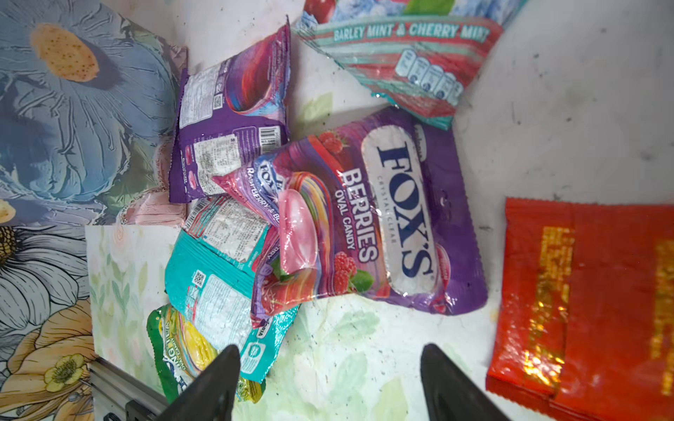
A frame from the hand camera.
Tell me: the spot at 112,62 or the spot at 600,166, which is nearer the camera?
The spot at 600,166, by the look of it.
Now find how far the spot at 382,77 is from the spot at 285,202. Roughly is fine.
Somewhere around 9 centimetres.
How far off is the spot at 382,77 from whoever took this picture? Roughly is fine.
Approximately 14 centimetres.
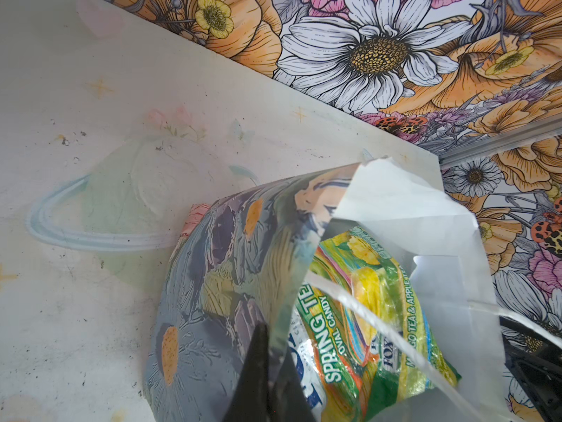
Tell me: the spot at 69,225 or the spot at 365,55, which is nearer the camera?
The spot at 69,225, by the look of it.
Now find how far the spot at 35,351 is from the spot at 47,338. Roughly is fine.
Somewhere around 1 centimetre.
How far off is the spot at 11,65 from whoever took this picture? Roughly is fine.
Approximately 24 centimetres.
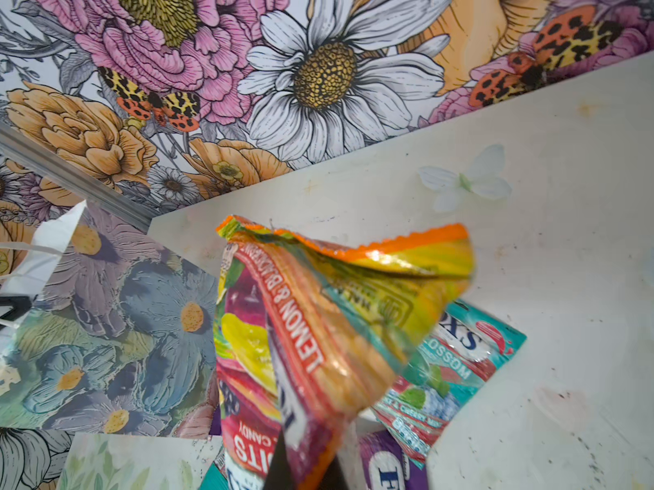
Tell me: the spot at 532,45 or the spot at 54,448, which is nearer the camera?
The spot at 532,45, by the look of it.
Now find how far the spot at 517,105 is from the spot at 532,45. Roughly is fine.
Somewhere around 6 centimetres.
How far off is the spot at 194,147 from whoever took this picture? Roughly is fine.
Approximately 54 centimetres.
